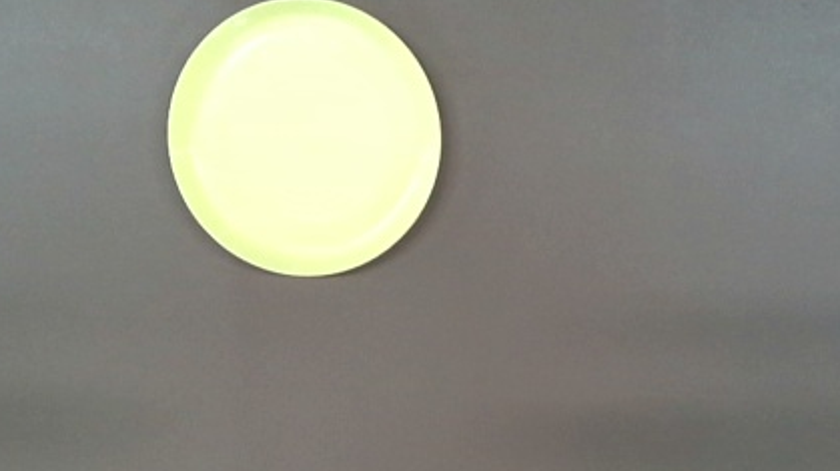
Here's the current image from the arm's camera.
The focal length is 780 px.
the yellow plate located at (303, 115) how wide
Answer in mm. Just the number.
Answer:
185
The yellow plate located at (303, 115) — depth, in mm? Just the number.
Answer:
535
